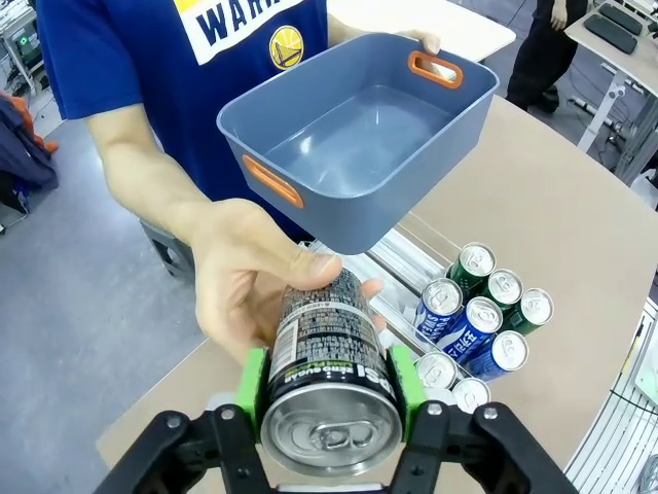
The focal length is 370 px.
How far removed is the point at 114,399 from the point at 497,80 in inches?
67.36

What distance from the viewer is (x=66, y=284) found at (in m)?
1.598

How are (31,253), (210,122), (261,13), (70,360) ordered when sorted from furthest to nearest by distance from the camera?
(31,253) > (70,360) > (210,122) > (261,13)

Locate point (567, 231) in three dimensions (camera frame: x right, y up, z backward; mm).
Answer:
(484, 39, -654)

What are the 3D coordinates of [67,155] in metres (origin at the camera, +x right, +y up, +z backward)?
(-1.853, 0.661, -2.079)

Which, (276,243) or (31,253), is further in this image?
(31,253)

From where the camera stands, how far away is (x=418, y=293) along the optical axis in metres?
0.602

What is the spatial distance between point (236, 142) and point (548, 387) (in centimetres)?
59.0

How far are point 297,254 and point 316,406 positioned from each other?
0.321 feet

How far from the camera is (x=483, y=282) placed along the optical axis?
48.3 cm

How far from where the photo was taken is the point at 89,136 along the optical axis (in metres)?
2.147

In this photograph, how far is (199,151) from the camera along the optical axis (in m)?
0.472

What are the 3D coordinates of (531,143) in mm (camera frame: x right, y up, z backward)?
(475, 253, -767)

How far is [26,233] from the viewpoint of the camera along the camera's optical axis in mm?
1767

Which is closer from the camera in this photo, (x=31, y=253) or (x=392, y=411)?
(x=392, y=411)

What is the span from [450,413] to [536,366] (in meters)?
0.551

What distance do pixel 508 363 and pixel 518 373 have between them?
0.165m

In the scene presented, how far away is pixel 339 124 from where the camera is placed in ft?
1.513

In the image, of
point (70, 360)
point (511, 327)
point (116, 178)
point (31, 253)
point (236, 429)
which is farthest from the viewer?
point (31, 253)

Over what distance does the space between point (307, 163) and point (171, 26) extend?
22.7 centimetres

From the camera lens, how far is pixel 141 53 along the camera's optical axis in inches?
13.13

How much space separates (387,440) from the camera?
116 millimetres

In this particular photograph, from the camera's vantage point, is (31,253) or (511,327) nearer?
(511,327)
